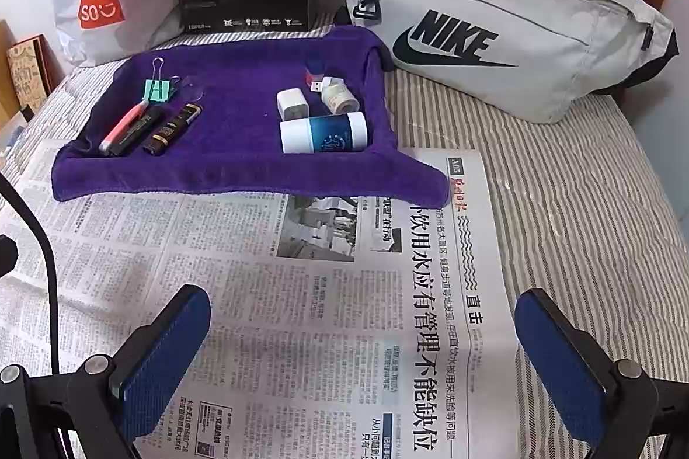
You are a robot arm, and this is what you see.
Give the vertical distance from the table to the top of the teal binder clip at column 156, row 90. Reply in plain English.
Its top is 2.5 cm up.
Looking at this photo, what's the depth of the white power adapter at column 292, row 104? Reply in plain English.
About 33.9 cm.
